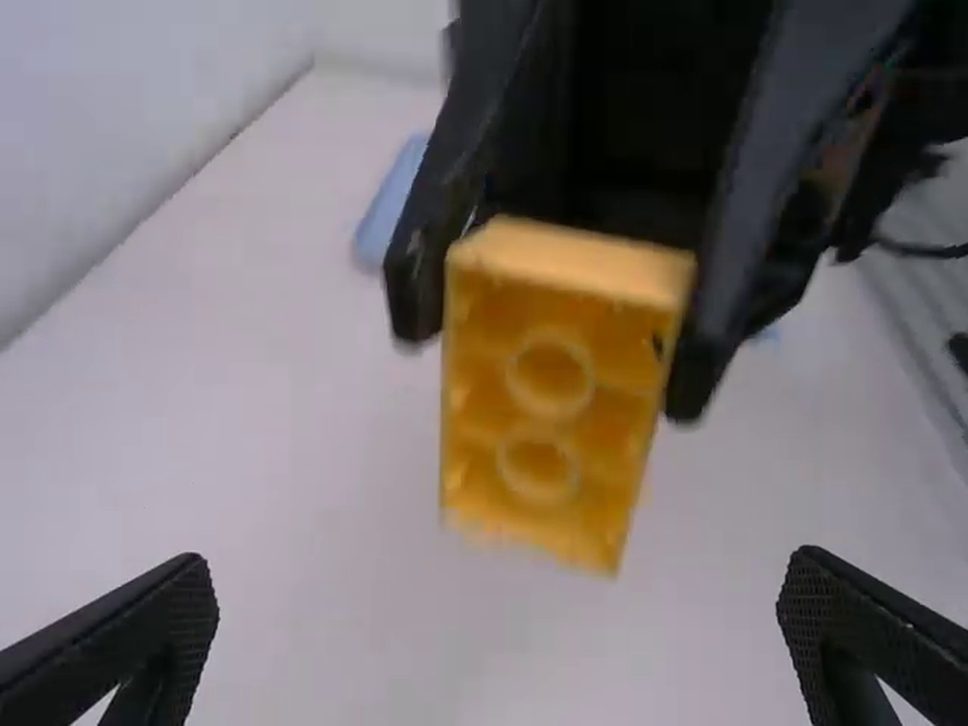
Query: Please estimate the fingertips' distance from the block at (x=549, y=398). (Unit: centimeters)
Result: 3.8
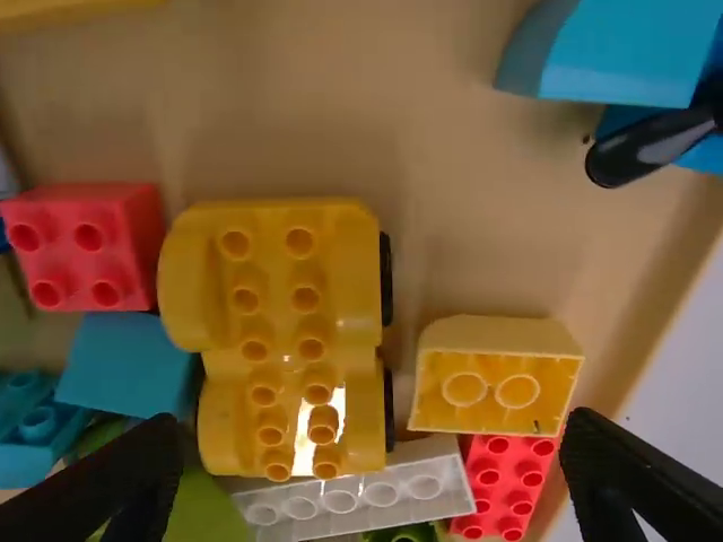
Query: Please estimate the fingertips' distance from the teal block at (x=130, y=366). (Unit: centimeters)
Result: 7.6
